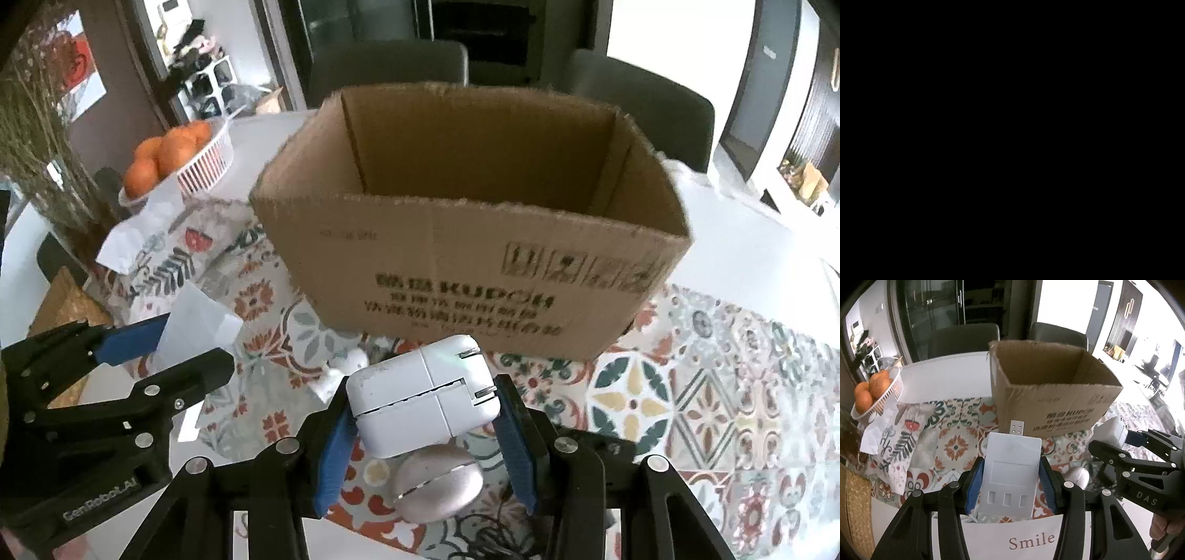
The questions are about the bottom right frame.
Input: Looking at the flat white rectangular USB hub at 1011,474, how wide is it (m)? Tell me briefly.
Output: Around 0.047 metres across.
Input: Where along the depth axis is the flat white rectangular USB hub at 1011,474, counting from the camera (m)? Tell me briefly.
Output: Around 0.107 metres.
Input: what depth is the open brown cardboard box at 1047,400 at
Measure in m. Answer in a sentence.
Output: I'd estimate 0.164 metres.
